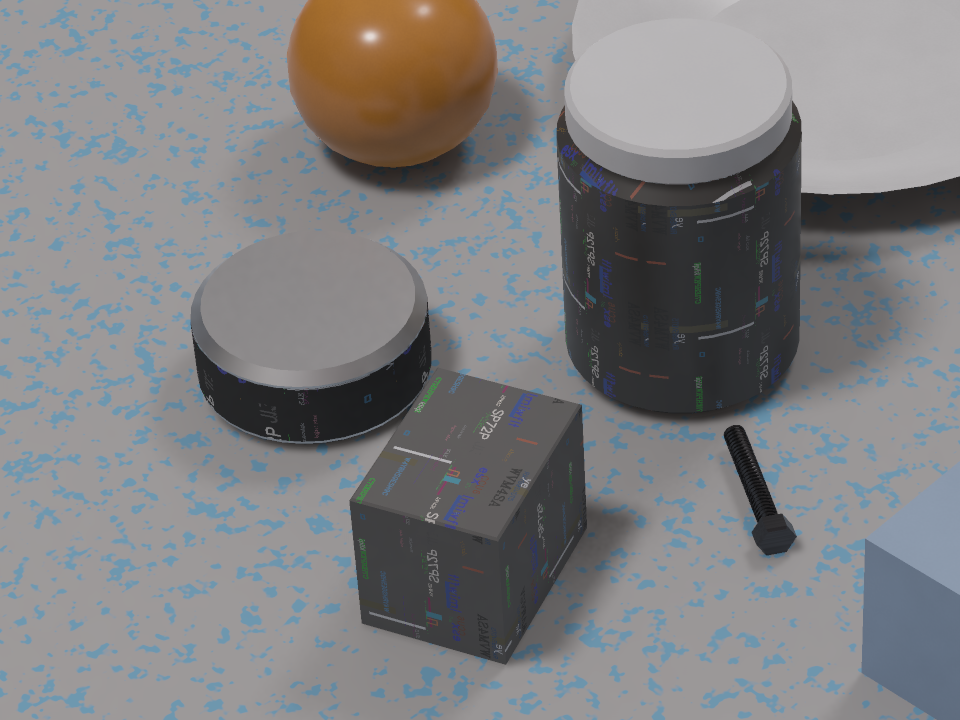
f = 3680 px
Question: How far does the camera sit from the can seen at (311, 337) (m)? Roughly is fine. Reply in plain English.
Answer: I'd estimate 1.3 m.

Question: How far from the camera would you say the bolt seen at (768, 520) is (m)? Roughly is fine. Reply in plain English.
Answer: Maybe 1.2 m.

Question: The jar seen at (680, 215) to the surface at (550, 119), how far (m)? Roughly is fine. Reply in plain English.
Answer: Roughly 0.2 m.

